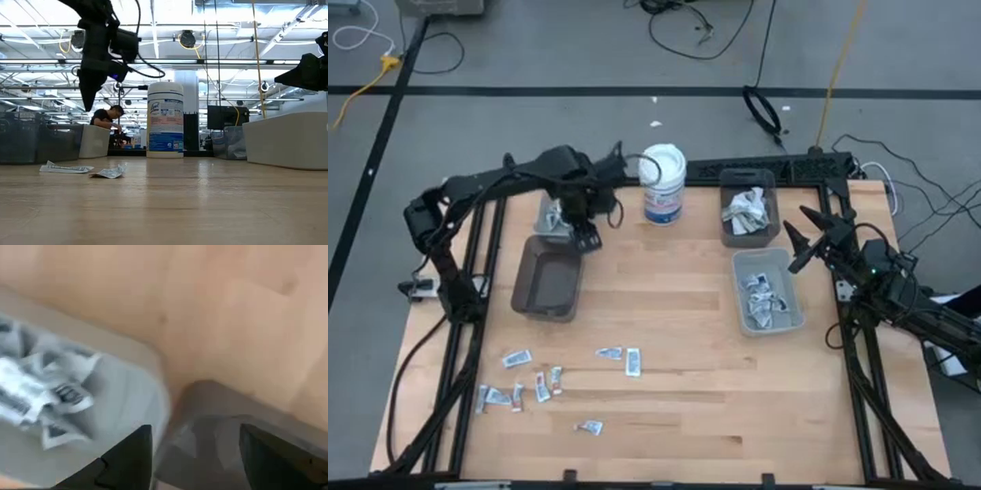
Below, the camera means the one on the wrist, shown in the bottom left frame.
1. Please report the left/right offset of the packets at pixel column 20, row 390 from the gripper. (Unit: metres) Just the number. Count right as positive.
-0.131
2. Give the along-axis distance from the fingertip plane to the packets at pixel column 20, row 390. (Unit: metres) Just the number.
0.093
